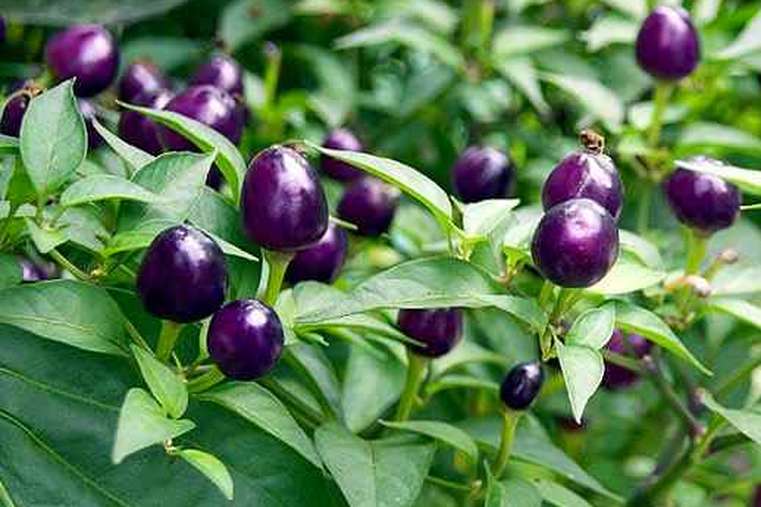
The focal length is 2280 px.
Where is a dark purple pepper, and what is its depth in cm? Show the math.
Position in the image: (282, 202)
Edges: (271, 147), (294, 252)
Size in the image = sqrt((294 - 271)^2 + (252 - 147)^2) = 107 px
True size ≈ 1.9 cm
Distance = focal length * true size / size in the image = 2280 * 1.9 / 107 = 40.5 cm
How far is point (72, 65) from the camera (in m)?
0.497
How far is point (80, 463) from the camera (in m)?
0.424
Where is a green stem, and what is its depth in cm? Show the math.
Position in the image: (506, 441)
Edges: (497, 476), (513, 410)
Size in the image = sqrt((513 - 497)^2 + (476 - 410)^2) = 68 px
True size ≈ 1.3 cm
Distance = focal length * true size / size in the image = 2280 * 1.3 / 68 = 43.6 cm
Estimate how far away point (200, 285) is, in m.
0.398
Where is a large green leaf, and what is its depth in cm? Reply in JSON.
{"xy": [375, 481], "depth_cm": 41.4}
